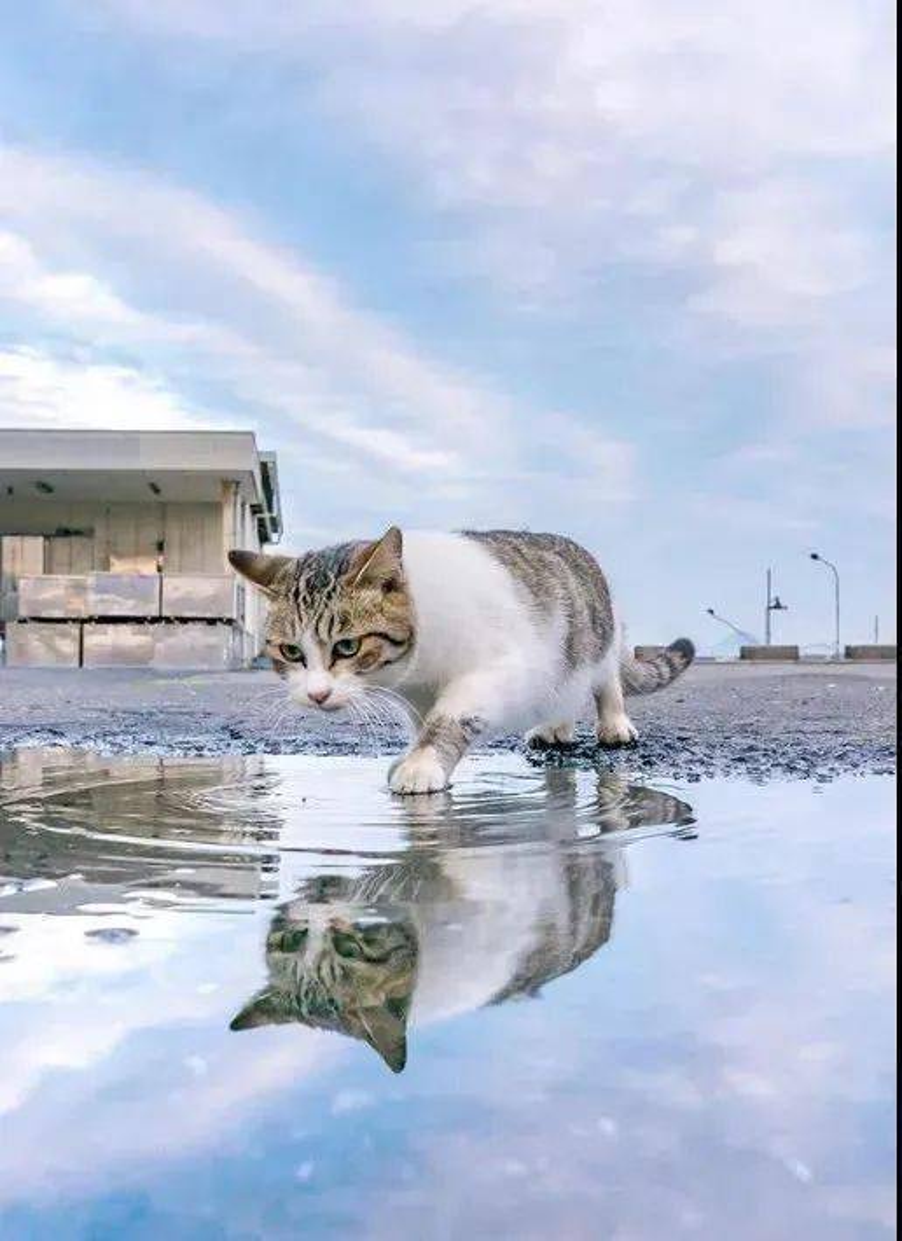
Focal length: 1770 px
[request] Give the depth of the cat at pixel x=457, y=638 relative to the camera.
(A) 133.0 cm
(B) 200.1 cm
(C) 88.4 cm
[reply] A
